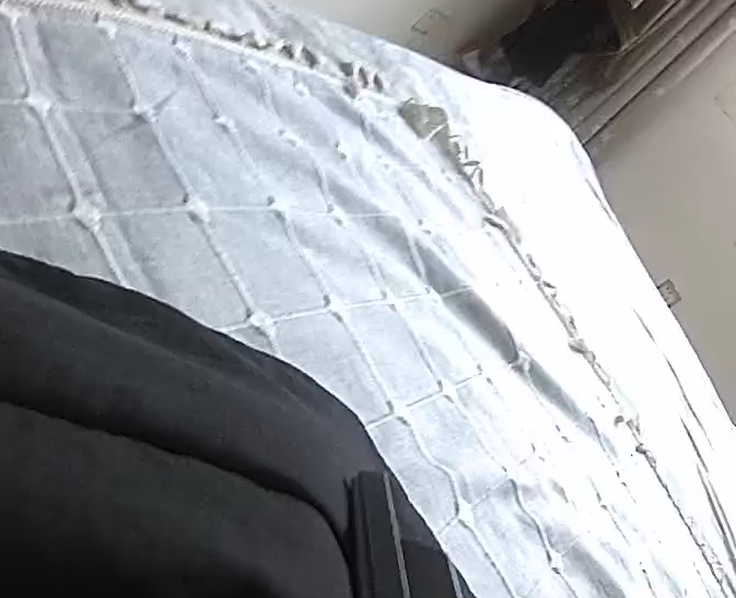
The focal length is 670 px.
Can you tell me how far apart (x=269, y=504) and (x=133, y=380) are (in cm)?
2.7

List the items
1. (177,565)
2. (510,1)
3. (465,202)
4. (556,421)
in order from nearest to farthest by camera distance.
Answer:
(177,565) → (556,421) → (465,202) → (510,1)

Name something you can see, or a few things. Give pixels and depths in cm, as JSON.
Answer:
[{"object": "sleeve", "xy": [46, 466], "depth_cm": 7.4}]

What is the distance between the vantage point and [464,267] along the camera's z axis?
0.588 m

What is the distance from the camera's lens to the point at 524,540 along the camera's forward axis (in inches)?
16.36

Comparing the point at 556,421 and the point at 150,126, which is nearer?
the point at 150,126

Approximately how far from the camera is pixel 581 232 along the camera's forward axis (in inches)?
37.71

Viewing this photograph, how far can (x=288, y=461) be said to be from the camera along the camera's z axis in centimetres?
10.3

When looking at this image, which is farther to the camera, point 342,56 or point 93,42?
point 342,56

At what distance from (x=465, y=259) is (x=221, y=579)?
1.773 ft

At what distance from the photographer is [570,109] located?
2.027 m

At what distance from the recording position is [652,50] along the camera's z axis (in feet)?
6.385

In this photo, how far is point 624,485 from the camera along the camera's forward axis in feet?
1.923

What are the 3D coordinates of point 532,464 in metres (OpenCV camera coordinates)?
(0.122, 0.121, 0.479)

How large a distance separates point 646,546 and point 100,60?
583 mm

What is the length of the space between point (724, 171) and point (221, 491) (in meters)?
2.354

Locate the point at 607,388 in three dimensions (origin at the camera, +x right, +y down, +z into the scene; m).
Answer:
(0.256, 0.093, 0.685)

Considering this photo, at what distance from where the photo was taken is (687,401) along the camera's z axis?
0.927m
